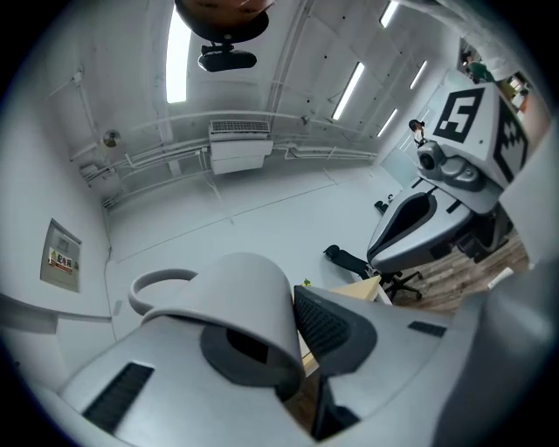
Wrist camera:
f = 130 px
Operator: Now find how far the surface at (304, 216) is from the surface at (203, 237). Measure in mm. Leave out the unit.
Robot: 1467
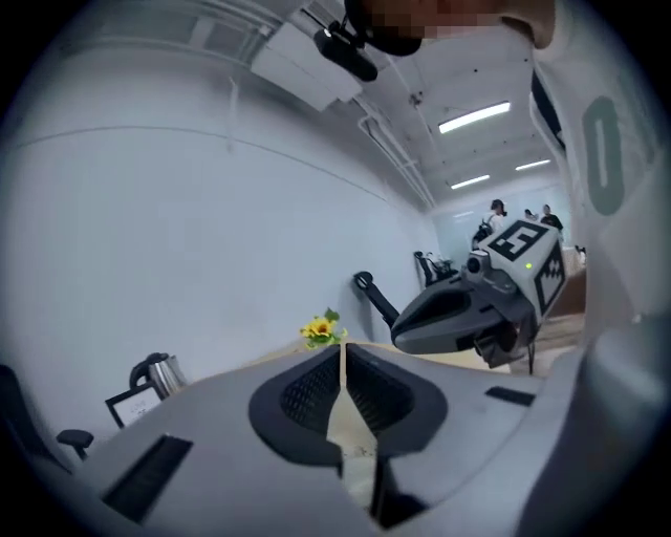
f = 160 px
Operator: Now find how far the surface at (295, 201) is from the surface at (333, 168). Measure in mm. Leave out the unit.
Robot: 866
